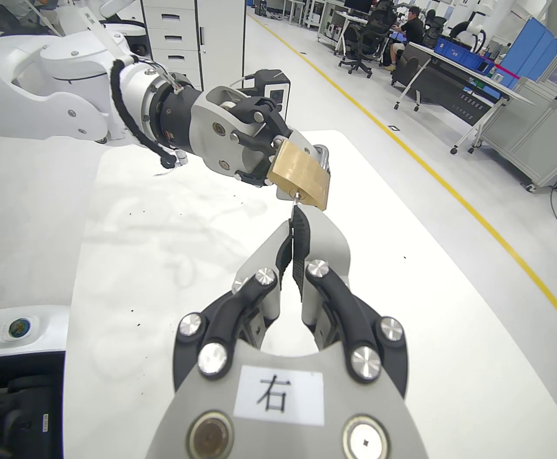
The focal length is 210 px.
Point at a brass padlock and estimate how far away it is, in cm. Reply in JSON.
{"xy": [293, 171], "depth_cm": 15.8}
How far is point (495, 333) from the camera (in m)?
0.292
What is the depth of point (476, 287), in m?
1.197
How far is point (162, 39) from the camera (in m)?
1.496
